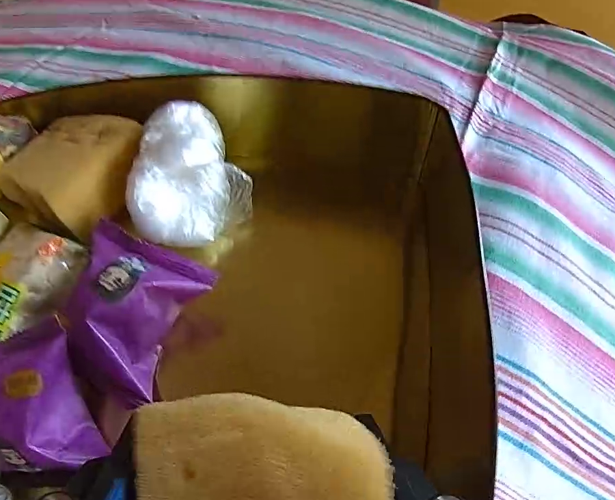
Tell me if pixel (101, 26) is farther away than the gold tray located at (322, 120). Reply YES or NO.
YES

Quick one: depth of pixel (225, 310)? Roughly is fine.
17 centimeters

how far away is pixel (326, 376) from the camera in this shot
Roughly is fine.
16 centimeters

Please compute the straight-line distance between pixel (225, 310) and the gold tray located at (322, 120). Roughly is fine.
10 centimeters

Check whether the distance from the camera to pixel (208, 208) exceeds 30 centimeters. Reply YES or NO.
NO

